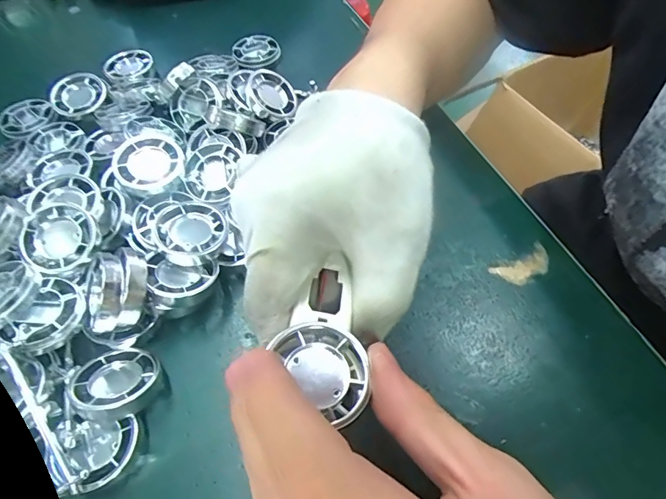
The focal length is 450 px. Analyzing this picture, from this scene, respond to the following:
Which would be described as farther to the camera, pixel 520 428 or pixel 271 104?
pixel 271 104

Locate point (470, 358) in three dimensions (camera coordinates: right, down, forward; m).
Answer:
(0.069, 0.055, 0.225)

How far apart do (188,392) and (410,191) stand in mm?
142

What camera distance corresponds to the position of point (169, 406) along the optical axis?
0.215 meters

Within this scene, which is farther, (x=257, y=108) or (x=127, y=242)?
(x=257, y=108)

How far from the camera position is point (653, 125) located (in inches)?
9.22

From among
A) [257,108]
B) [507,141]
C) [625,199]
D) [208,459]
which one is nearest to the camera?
[208,459]

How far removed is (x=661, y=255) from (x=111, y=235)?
0.294 metres

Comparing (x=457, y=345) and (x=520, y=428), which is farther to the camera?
(x=457, y=345)

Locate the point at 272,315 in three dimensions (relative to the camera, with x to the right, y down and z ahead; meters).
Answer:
(-0.022, 0.025, 0.168)

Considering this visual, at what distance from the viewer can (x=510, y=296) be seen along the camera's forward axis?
0.243m

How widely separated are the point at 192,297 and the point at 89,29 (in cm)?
40.8

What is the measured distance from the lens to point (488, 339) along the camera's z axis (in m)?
0.231

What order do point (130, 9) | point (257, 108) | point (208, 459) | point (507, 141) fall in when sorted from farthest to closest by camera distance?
point (507, 141), point (130, 9), point (257, 108), point (208, 459)

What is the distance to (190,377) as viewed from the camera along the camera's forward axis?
8.76 inches

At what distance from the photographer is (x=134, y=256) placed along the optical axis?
22.0cm

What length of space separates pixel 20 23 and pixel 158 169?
38.3 cm

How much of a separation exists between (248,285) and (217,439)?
83mm

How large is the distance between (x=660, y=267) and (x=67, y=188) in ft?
1.063

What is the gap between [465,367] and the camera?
0.731 ft

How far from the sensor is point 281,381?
11.8 centimetres

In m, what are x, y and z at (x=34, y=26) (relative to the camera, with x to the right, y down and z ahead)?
(-0.325, -0.243, 0.490)

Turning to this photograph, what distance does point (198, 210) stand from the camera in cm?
25.4
